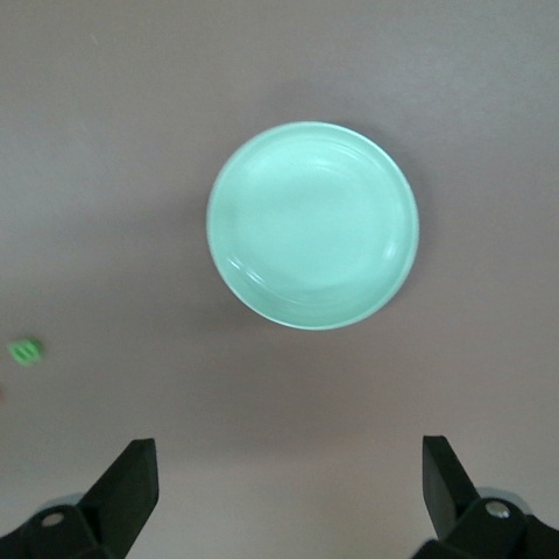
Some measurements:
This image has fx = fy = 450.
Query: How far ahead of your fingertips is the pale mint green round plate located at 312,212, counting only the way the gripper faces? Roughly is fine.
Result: 29 centimeters
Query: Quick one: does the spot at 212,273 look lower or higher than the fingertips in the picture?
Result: higher
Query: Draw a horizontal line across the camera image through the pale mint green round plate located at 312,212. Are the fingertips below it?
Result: yes
